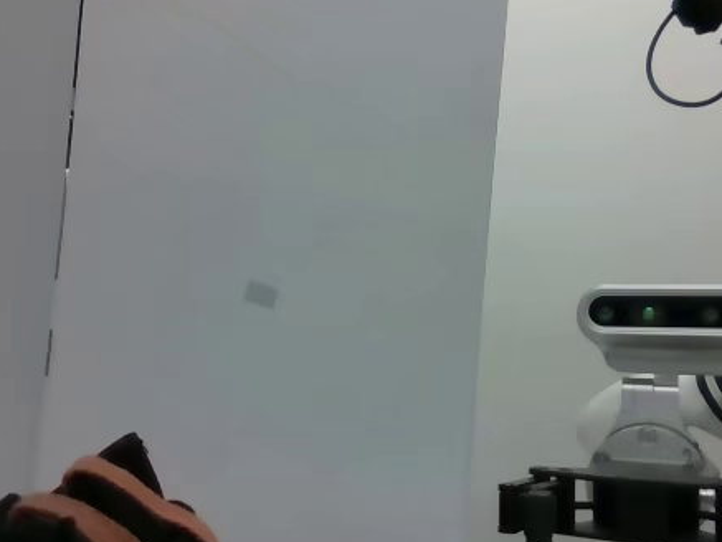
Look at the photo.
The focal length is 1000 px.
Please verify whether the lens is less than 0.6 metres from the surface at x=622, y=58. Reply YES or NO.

NO.

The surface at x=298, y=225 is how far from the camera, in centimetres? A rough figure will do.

About 92 centimetres.

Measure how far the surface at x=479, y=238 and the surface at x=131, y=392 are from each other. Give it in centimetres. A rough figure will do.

About 35 centimetres.

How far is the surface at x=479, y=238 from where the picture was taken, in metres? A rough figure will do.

About 0.91 metres.

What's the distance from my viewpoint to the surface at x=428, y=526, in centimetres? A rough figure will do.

About 89 centimetres.

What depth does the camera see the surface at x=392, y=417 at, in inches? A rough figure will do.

About 35 inches.

